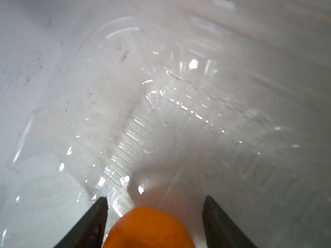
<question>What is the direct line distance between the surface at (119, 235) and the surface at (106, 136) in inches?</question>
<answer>Approximately 2.6 inches.</answer>
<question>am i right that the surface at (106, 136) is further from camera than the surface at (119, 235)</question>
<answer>Yes</answer>
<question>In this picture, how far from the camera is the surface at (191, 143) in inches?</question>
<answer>4.1 inches, roughly.</answer>
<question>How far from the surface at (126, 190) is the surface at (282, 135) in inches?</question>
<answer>They're about 4.5 inches apart.</answer>
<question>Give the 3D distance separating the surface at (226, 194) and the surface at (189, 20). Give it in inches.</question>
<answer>Roughly 4.8 inches in a straight line.</answer>
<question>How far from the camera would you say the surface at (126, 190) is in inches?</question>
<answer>I'd estimate 4.4 inches.</answer>
